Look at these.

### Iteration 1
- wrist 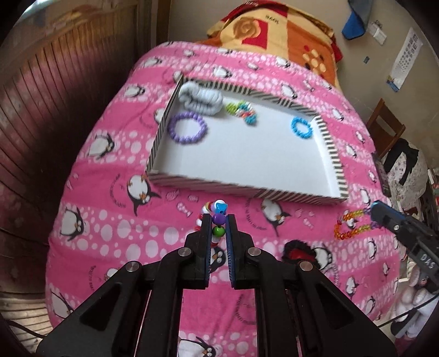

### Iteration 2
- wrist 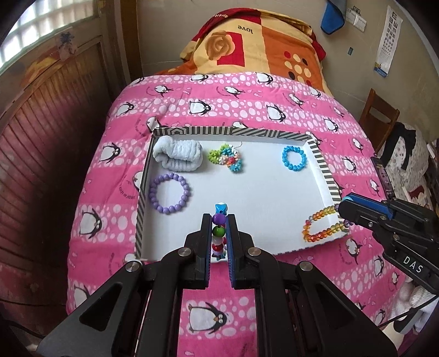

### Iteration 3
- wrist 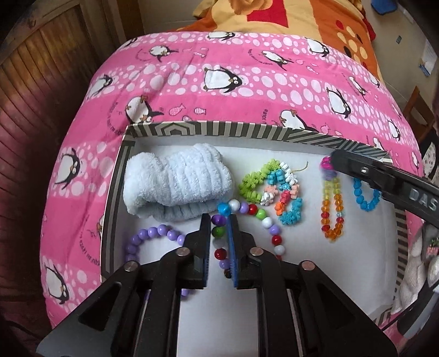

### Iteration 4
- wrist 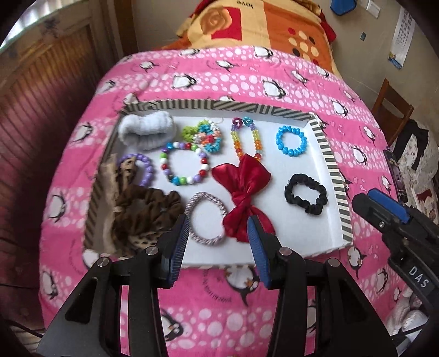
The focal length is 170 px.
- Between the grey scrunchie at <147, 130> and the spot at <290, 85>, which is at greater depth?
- the spot at <290, 85>
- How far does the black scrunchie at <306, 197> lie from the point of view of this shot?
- 22.0 centimetres
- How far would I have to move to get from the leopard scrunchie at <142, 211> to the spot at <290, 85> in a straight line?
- 39.0 centimetres
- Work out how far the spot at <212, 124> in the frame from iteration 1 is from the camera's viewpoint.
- 28.9 centimetres
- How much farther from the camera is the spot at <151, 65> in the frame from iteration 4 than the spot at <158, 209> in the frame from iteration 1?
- 11.7 centimetres
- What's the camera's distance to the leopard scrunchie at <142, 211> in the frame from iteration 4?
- 17.1 centimetres
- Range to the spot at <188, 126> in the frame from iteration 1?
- 27.6 centimetres
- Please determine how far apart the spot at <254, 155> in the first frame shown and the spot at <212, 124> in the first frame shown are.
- 9.2 centimetres
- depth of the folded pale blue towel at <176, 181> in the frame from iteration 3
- 11.0 centimetres
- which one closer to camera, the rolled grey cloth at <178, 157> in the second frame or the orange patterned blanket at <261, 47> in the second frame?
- the rolled grey cloth
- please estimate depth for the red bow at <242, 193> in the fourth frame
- 19.5 centimetres
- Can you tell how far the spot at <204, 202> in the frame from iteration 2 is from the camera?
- 26.1 centimetres
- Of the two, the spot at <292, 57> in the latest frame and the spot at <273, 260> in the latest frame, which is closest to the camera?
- the spot at <273, 260> in the latest frame
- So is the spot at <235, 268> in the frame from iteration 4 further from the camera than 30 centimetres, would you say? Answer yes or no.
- no
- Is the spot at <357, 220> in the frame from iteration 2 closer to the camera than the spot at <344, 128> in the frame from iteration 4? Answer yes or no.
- yes
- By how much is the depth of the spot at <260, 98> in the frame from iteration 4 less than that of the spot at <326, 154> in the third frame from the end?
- 5.0 centimetres
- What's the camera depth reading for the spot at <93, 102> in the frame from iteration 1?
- 37.2 centimetres
